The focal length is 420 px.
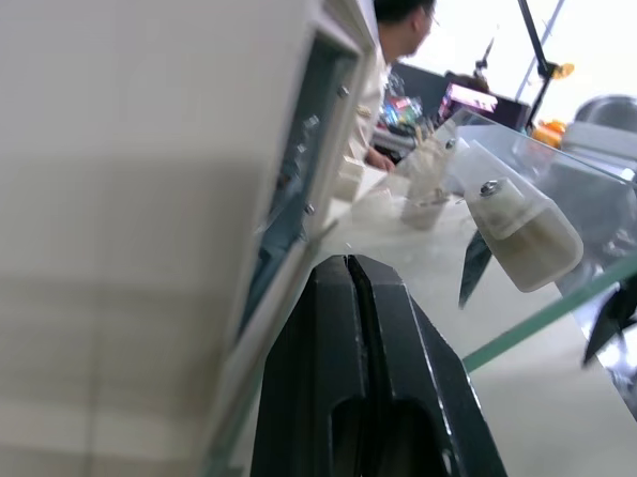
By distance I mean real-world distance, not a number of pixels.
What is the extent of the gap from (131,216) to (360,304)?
0.043 meters

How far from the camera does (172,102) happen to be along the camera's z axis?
0.067 meters

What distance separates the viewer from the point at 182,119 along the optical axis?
6.8cm

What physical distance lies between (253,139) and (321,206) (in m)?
0.299

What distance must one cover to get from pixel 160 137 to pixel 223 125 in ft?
0.034

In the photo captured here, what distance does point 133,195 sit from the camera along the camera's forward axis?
0.073m

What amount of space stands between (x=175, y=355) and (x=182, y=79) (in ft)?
0.172

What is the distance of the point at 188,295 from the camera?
0.260ft

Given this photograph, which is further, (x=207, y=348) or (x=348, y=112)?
(x=348, y=112)

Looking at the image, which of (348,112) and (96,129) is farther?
(348,112)

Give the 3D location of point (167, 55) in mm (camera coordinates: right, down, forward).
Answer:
(-23, -28, 64)

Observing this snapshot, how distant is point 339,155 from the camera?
0.362 meters

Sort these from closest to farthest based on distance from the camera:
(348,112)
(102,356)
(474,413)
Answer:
(474,413)
(102,356)
(348,112)

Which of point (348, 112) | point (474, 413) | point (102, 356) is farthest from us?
point (348, 112)

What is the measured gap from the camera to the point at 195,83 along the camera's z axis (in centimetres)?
6.6

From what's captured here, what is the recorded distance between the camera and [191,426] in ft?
0.301

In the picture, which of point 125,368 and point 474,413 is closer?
point 474,413

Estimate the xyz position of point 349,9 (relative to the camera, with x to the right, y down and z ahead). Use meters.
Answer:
(0.012, -0.092, 0.169)

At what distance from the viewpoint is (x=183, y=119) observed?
0.068 metres

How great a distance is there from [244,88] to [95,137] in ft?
0.085

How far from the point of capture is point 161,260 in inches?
3.02

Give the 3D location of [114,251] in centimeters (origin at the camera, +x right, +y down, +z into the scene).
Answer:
(-3.7, 0.2, 7.6)

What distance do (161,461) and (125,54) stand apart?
8.8cm
